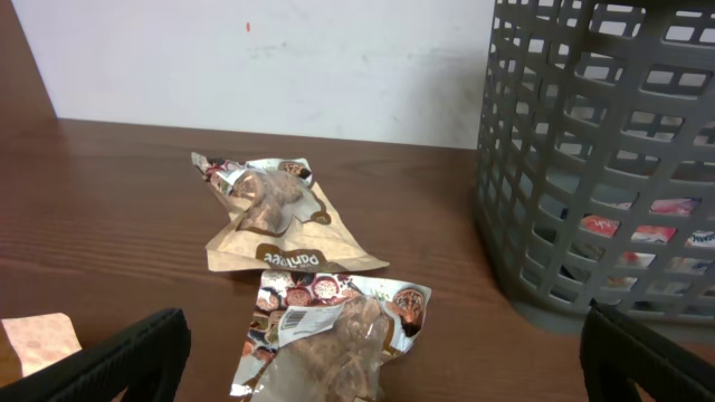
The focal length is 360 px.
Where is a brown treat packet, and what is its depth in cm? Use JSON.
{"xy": [343, 323], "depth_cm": 24.3}
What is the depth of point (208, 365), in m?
0.26
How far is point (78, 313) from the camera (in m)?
0.29
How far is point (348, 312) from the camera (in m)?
0.25
